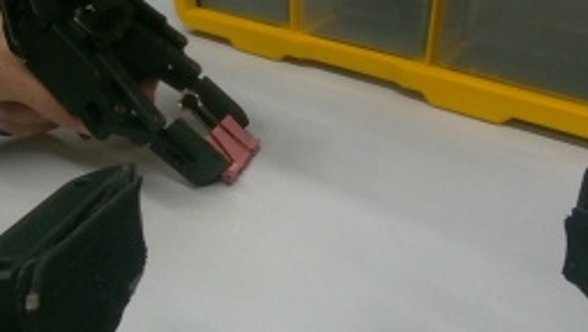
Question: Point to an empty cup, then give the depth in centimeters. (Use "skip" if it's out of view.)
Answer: skip

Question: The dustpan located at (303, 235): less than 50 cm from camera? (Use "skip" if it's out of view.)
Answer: skip

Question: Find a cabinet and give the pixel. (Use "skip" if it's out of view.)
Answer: (462, 5)

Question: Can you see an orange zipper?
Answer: nope

